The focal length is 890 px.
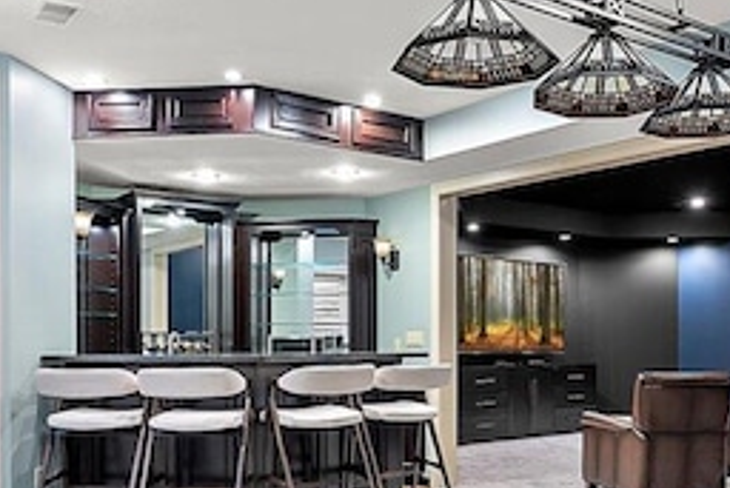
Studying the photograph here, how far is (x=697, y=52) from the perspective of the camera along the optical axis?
112 inches

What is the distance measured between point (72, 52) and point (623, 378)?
7.72m

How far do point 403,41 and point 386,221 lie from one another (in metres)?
2.71

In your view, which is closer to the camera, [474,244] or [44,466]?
[44,466]

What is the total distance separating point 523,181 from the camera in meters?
6.01

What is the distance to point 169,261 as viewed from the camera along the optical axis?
7.12 metres

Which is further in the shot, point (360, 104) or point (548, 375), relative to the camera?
point (548, 375)

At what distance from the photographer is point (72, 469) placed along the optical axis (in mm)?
4739

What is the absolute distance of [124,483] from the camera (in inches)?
185

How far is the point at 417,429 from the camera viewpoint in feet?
17.9

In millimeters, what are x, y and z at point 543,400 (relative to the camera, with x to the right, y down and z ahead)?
(2029, 1795, 9812)

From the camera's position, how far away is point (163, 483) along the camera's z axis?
4.63 meters

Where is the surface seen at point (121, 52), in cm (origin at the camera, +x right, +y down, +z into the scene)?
(-119, -92, 456)

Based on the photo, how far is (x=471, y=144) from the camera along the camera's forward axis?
212 inches

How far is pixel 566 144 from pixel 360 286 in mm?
2360

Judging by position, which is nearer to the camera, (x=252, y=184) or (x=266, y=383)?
(x=266, y=383)

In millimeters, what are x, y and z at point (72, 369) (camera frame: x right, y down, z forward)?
(-1460, 646, 4483)

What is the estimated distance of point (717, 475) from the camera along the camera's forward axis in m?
5.75

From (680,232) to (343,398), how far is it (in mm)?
5782

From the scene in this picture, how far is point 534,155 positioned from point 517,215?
161 inches

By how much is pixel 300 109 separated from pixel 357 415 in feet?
6.03

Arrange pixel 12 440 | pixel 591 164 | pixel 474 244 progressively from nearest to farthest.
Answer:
1. pixel 12 440
2. pixel 591 164
3. pixel 474 244

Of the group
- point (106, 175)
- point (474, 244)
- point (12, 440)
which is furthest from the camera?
point (474, 244)
